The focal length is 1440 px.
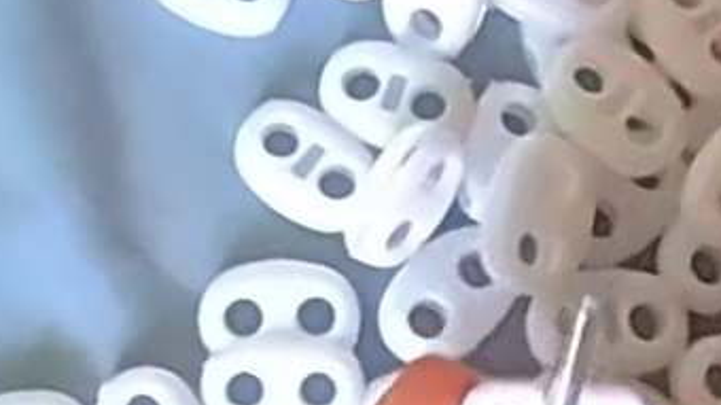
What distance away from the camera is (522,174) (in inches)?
7.96

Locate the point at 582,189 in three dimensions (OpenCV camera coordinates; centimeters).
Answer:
(3.0, -0.2, 20.0)

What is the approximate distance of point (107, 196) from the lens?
0.206 m

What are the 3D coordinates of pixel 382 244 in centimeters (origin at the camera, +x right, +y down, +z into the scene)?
(0.3, 0.6, 20.4)

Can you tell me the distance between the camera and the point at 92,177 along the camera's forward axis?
20.6cm

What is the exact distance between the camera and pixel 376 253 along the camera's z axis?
0.669 feet

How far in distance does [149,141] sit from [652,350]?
0.077 meters

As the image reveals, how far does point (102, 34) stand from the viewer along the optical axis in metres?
0.211

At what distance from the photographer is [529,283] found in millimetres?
199

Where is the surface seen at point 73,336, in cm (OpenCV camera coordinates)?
(-4.0, 1.9, 20.2)

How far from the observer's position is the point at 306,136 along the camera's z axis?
208 mm

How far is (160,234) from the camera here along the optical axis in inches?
8.13

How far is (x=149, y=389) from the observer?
19.8 centimetres

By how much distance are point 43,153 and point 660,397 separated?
0.307 ft

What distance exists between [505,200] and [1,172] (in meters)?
0.072

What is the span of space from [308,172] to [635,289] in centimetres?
4.9
